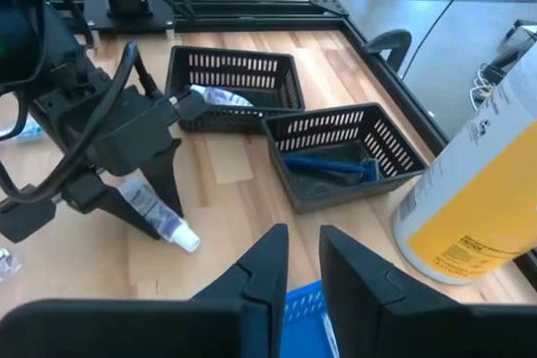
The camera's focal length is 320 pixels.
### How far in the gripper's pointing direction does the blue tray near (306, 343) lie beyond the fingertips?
0.106 m

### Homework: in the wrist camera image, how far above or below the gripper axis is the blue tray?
0.164 m down

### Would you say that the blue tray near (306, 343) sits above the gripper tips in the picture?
no

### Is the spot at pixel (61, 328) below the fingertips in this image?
yes

